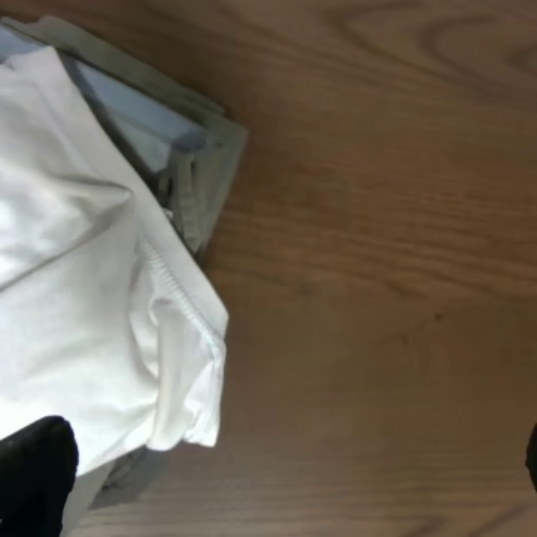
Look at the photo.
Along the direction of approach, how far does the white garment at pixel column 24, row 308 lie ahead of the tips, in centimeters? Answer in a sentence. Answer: Ignoring sideways offset, the white garment at pixel column 24, row 308 is ahead of the fingertips along the approach axis by 12.5 centimeters.
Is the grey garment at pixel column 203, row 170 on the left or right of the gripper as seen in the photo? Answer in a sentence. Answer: To grasp the grey garment at pixel column 203, row 170, the jaws have to slide left.
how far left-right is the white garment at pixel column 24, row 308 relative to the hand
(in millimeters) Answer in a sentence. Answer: Lining my fingers up with the white garment at pixel column 24, row 308 takes a sideways move of 132 millimeters to the left.
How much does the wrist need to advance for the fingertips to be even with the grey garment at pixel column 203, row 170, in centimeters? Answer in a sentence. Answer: Moving straight along its axis, the tool tip reaches the level of the grey garment at pixel column 203, row 170 after 20.4 centimeters.
